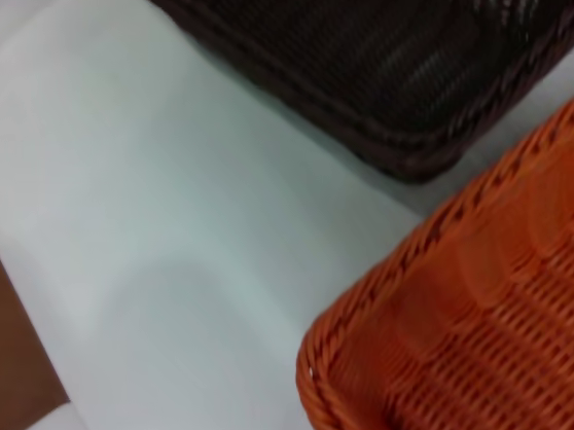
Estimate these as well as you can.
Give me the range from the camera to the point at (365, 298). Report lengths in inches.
11.1 inches
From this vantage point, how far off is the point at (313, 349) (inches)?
10.5 inches
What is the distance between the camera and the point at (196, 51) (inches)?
18.5 inches
